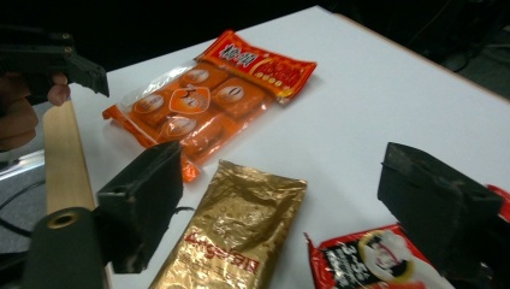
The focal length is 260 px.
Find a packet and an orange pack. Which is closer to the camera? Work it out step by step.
Packet: pixel (225, 252), depth ≈ 20.6 cm
Orange pack: pixel (201, 102), depth ≈ 33.7 cm
Depths: 20.6 < 33.7
Closer to the camera: packet
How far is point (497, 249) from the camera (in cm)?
6.0
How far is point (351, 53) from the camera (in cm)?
43.6
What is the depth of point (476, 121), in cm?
32.5
